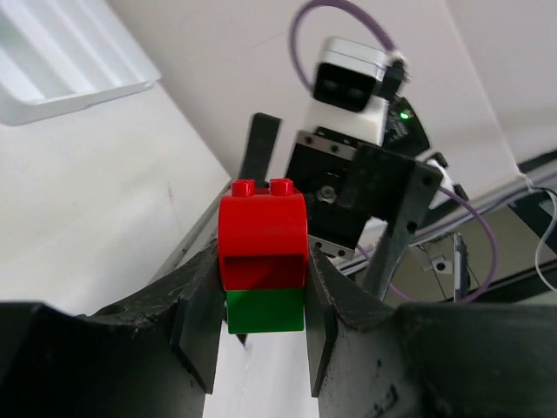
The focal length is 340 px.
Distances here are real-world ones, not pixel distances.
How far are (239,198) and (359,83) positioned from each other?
149mm

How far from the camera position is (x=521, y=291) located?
3.171m

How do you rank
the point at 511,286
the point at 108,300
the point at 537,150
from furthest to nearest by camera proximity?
the point at 511,286 > the point at 537,150 > the point at 108,300

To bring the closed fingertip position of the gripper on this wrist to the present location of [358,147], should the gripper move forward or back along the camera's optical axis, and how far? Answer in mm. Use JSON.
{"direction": "forward", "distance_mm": 99}

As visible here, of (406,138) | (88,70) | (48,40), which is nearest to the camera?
(406,138)

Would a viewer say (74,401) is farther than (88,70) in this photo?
No

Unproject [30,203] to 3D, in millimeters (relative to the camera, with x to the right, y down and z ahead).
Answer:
(-271, -10, 369)

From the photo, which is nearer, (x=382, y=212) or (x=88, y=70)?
(x=382, y=212)

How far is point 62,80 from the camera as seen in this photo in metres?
0.462

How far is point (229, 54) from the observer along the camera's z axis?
2.386ft

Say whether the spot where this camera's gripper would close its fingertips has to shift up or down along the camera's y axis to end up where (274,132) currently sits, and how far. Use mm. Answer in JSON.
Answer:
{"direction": "up", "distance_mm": 74}

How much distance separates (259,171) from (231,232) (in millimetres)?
130

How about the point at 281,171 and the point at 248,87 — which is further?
the point at 281,171

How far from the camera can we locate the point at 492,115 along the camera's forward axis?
26.95 inches

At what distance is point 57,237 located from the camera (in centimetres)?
37.8

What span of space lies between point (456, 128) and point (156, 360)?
2.556ft

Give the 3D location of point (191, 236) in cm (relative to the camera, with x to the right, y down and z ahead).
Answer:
(-15.1, 4.2, 58.9)

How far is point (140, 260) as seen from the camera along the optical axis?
1.516ft

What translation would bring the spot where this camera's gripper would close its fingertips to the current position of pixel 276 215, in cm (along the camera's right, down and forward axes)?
(0.5, -1.5, -2.5)

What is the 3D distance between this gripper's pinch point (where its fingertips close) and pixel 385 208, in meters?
0.140

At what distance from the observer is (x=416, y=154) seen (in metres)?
0.311

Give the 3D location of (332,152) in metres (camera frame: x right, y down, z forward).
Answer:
(0.041, -0.045, 0.260)

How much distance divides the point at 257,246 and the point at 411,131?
238mm

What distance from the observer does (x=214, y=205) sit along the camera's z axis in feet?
2.290

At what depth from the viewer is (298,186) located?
27.5 cm

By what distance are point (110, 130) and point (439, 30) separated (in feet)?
2.001

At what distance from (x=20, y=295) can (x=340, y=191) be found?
1.023ft
